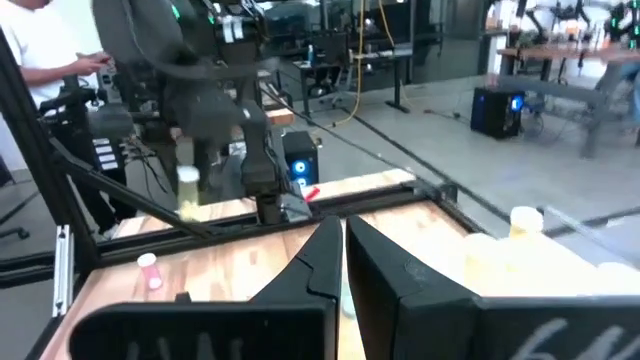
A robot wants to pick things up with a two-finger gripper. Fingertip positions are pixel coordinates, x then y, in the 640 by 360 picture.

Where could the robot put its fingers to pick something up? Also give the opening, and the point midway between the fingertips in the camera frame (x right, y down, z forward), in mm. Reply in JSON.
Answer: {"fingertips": [[138, 283], [161, 261]], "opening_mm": 57, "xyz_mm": [-291, 164, 562]}

